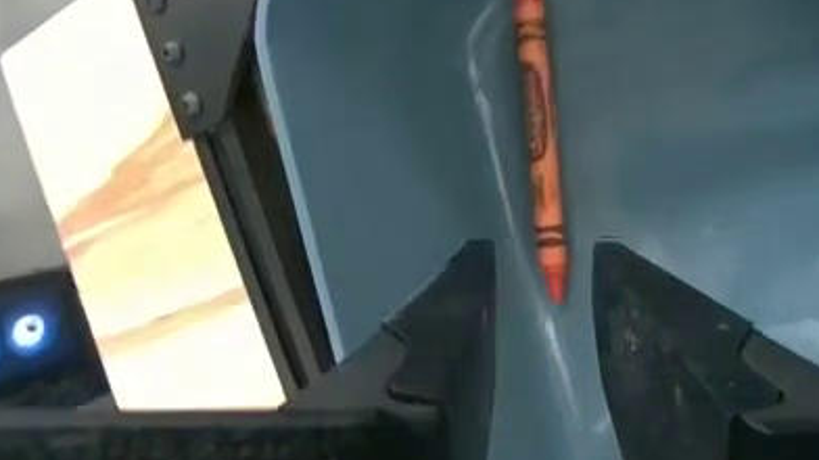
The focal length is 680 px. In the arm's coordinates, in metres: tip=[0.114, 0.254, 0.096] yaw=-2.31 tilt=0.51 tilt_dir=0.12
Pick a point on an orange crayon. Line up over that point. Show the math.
Orange crayon: pixel (531, 21)
Going straight down, the gripper lands at: (650, 211)
Gap right in the image ≈ -0.032 m
Gap up in the image ≈ 0.056 m
Image right, in the arm's axes = (cos(yaw), sin(yaw)) = (cos(-2.31), sin(-2.31)) = (-0.674, -0.739)
Image up, in the arm's axes = (-sin(yaw), cos(yaw)) = (0.739, -0.674)
Move = gap right * image right + gap up * image up = -0.032 * (-0.674, -0.739) + 0.056 * (0.739, -0.674) = (0.063, -0.014) m
Target = tip + move = (0.114, 0.254) + (0.063, -0.014) = (0.177, 0.240) m
Length of the move = sqrt(0.063^2 + (-0.014)^2) = 0.065 m
Lined up before the move (within 0.02 m)? 0.065 >= 0.02, so no
